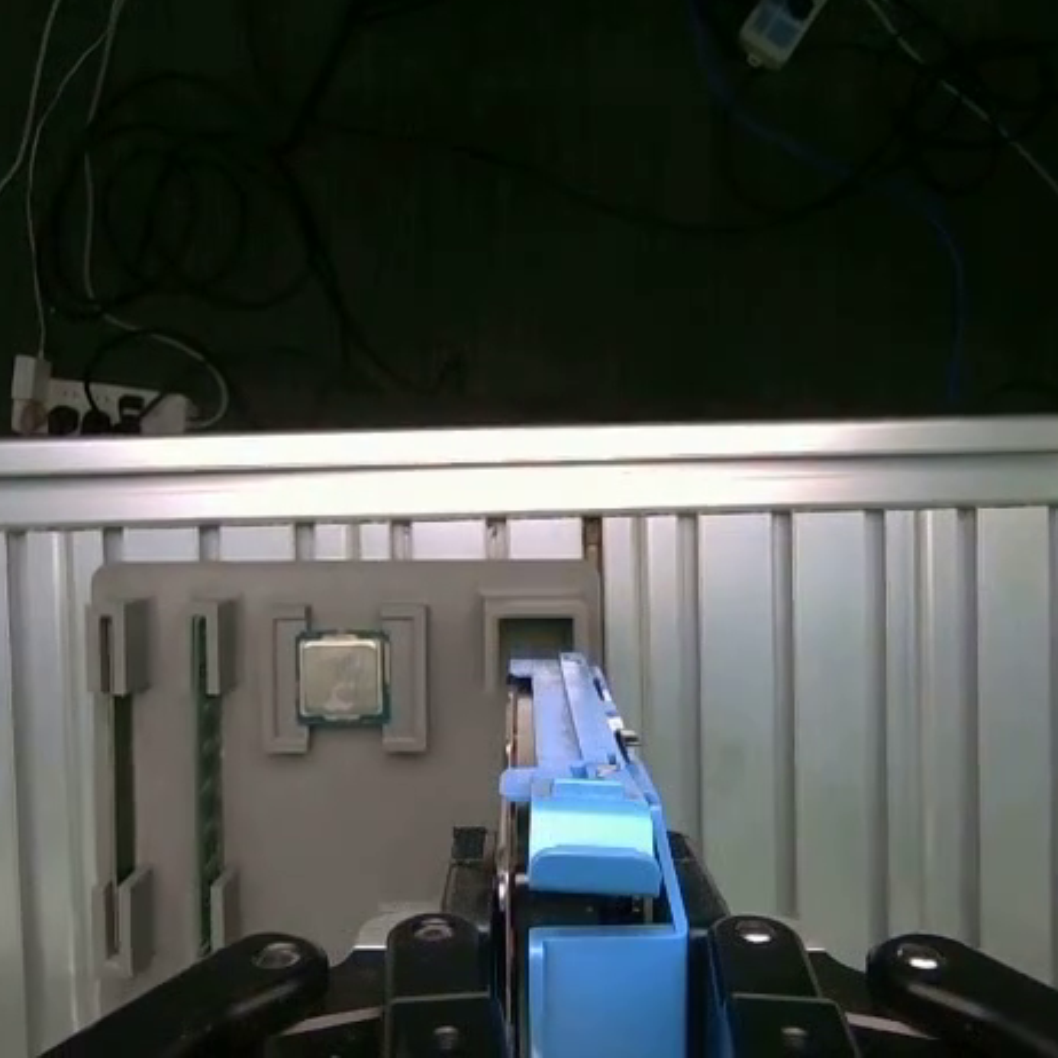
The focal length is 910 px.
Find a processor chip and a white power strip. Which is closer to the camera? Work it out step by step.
Processor chip: pixel (344, 667), depth ≈ 35.7 cm
White power strip: pixel (37, 395), depth ≈ 115.6 cm
Compare the depths: 35.7 < 115.6
Closer: processor chip
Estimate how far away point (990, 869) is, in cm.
38.7
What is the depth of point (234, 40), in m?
1.20
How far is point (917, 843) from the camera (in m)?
0.39
